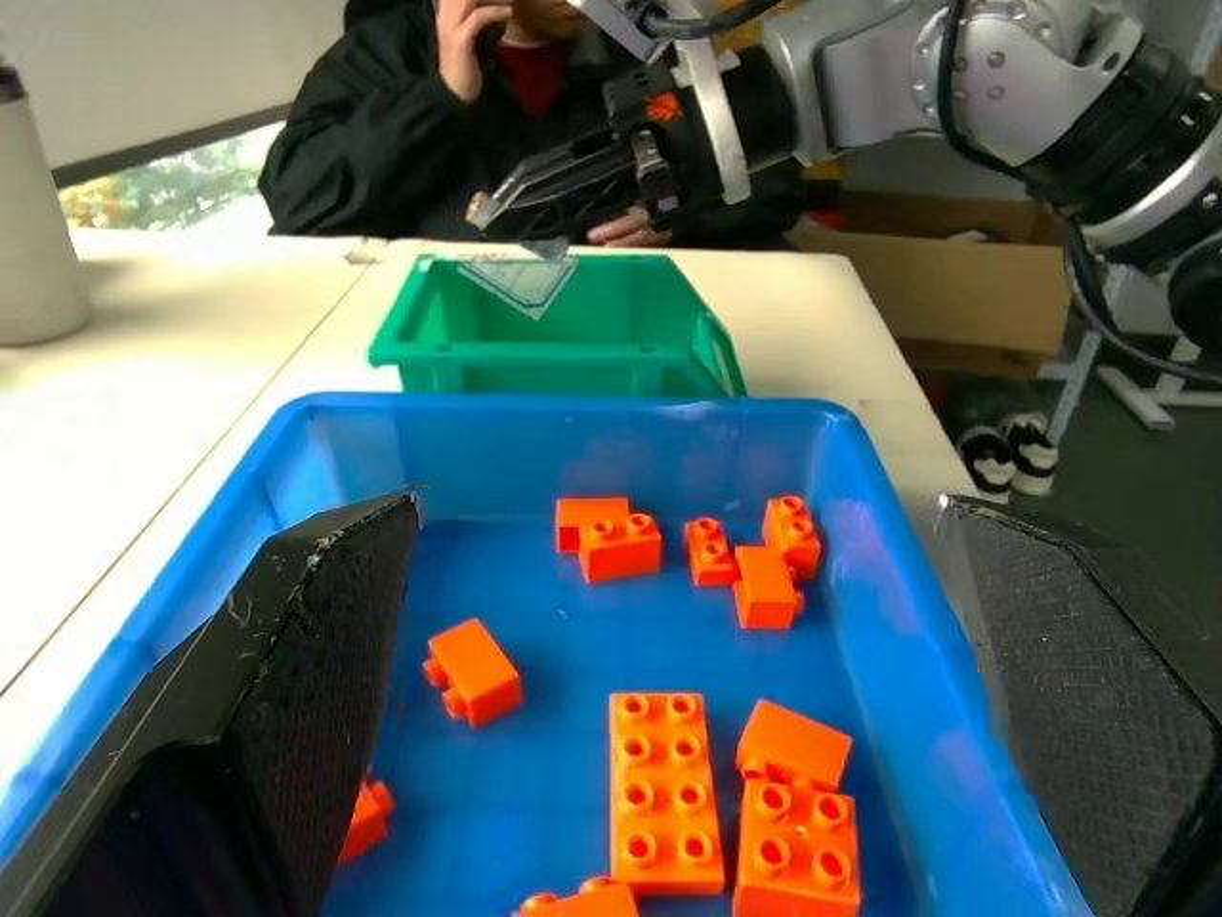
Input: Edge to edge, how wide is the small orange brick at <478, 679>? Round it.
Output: 1 inch
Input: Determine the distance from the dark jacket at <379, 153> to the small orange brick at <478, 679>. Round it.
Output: 28 inches
